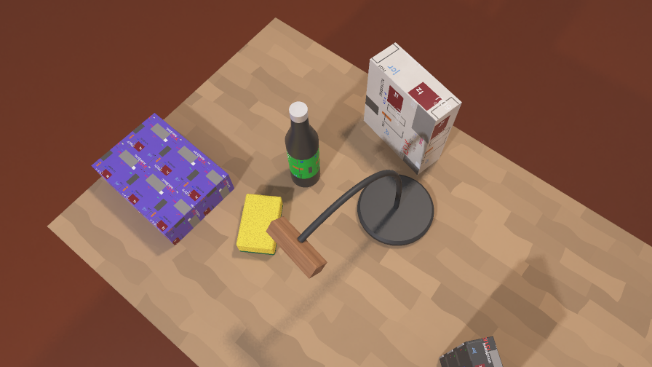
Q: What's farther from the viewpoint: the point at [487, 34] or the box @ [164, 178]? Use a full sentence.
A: Comparing the box @ [164, 178] and the point at [487, 34], the more distant object is the point at [487, 34].
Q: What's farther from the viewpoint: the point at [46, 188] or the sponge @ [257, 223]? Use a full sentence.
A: Comparing the sponge @ [257, 223] and the point at [46, 188], the more distant object is the point at [46, 188].
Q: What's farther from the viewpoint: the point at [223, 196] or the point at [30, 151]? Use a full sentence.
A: Comparing the point at [30, 151] and the point at [223, 196], the more distant object is the point at [30, 151].
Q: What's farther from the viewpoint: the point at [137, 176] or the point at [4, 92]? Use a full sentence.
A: Comparing the point at [4, 92] and the point at [137, 176], the more distant object is the point at [4, 92].
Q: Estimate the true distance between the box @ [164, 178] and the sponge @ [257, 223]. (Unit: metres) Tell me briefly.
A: The box @ [164, 178] and the sponge @ [257, 223] are 0.197 metres apart.
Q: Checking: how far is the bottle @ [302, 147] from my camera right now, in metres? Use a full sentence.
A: From where the picture was taken, the bottle @ [302, 147] is about 0.850 metres away.
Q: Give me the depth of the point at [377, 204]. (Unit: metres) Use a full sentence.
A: Along the camera's viewing axis, the point at [377, 204] is 0.946 metres out.
